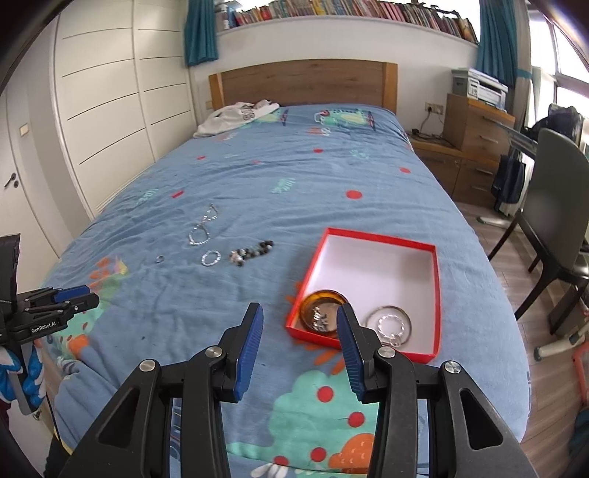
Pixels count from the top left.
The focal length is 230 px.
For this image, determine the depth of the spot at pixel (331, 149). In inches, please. 34.4 inches.
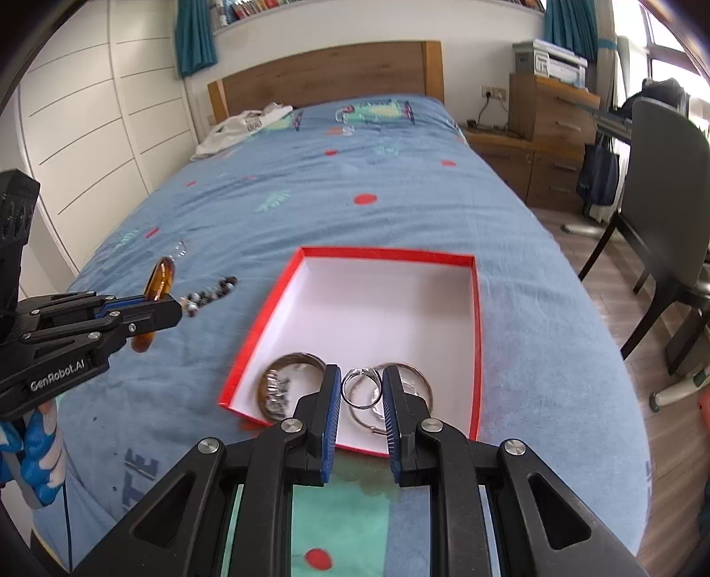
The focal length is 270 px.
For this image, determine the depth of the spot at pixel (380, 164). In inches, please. 24.8 inches.
